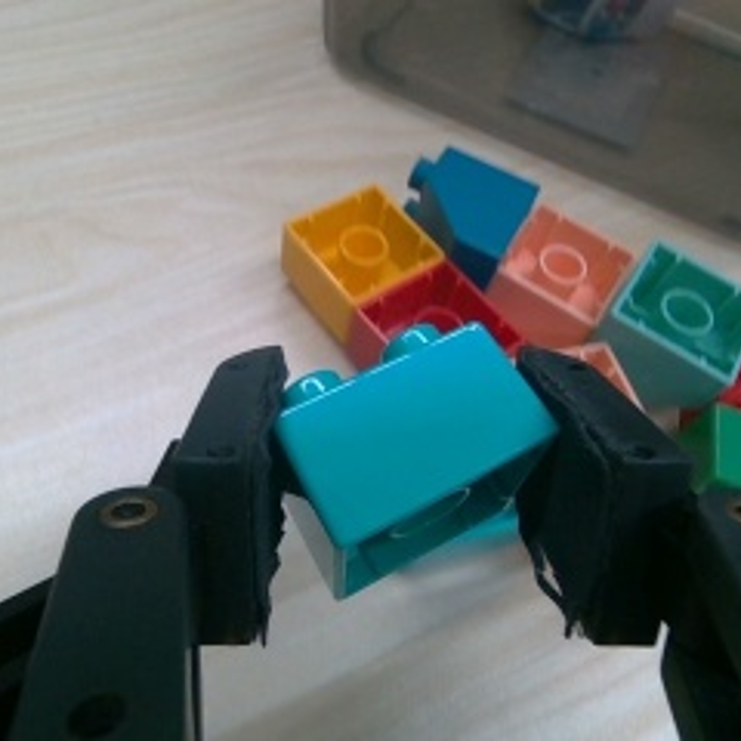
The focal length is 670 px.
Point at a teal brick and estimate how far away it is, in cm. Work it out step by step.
Pixel: (415, 449)
Edge pixels: (302, 499), (537, 399)
Size in pixels = sqrt((537 - 302)**2 + (499 - 399)**2) = 255 px
Real size ~ 3.5 cm
Depth = focal length * real size / size in pixels = 670 * 3.5 / 255 = 9.2 cm
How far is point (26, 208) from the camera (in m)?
0.20
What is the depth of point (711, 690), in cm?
6.8
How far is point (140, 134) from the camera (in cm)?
22.4
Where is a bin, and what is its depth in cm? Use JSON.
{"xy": [677, 106], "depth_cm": 26.2}
